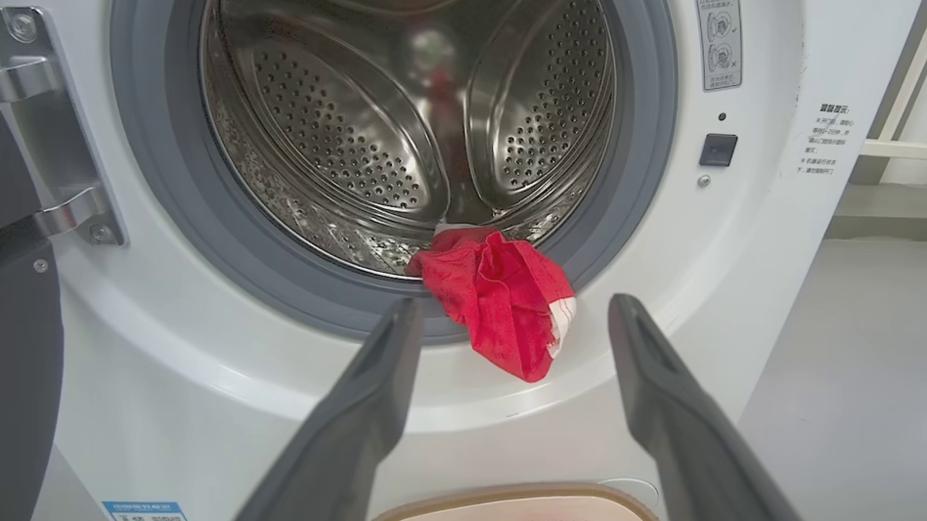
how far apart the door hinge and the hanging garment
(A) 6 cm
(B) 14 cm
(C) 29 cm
(C)
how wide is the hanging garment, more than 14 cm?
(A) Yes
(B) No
(B)
